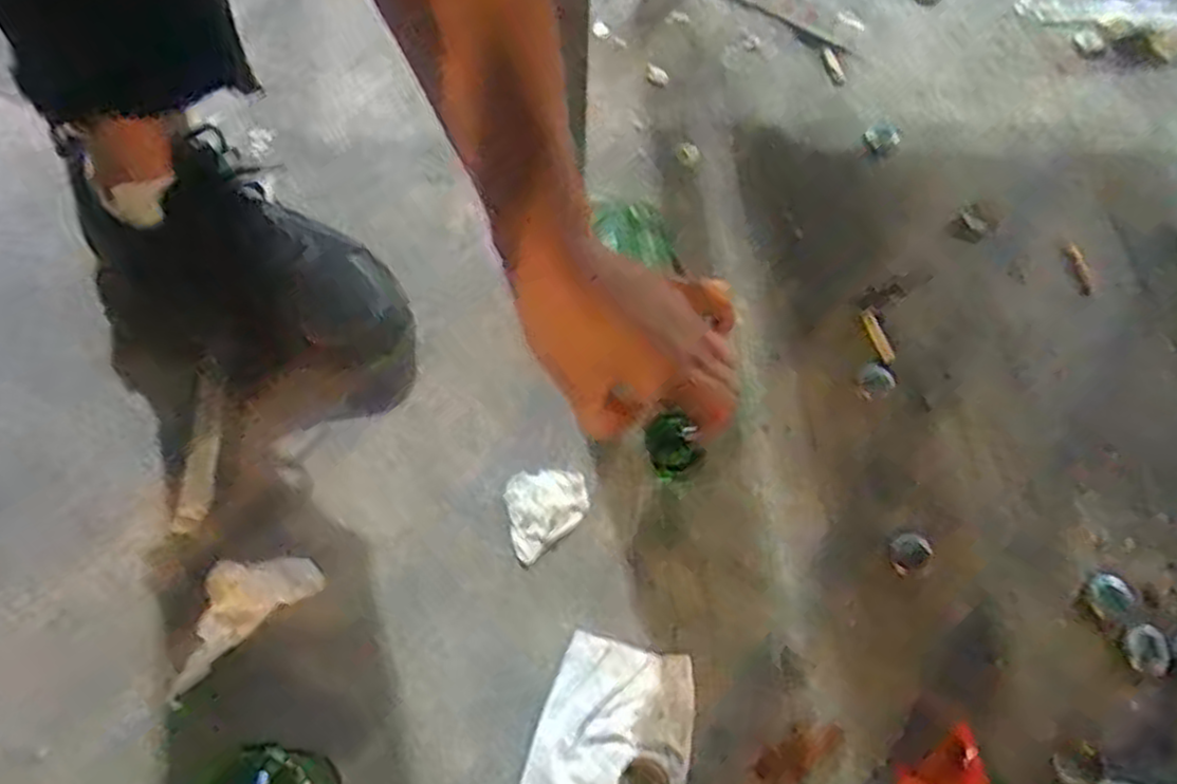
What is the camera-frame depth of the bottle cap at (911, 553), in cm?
50.2
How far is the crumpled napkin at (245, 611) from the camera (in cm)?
46.6
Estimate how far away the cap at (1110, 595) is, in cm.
49.7
